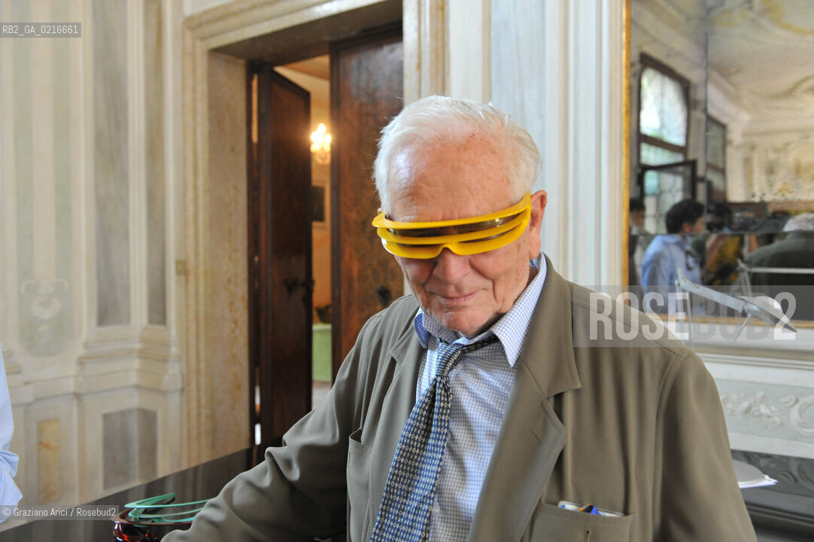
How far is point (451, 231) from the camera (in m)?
0.77
